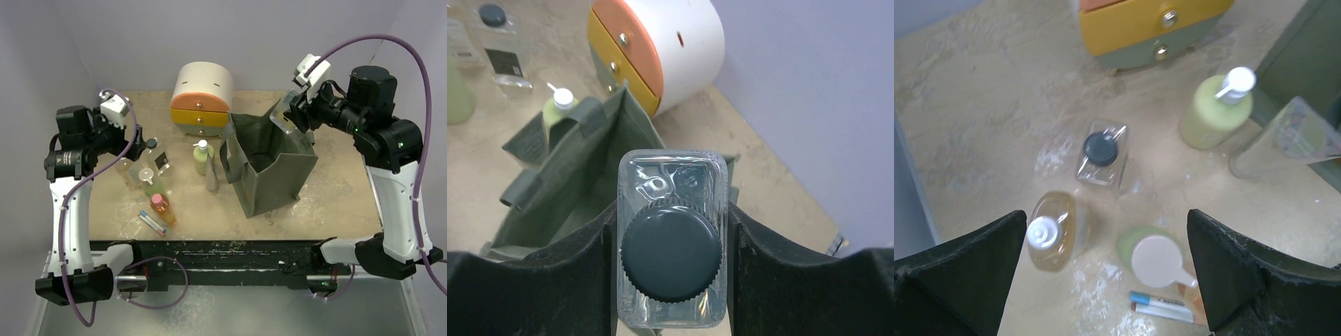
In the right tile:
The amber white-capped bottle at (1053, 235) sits 259 millimeters from the camera.
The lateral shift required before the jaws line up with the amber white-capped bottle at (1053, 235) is 56 millimeters to the left.
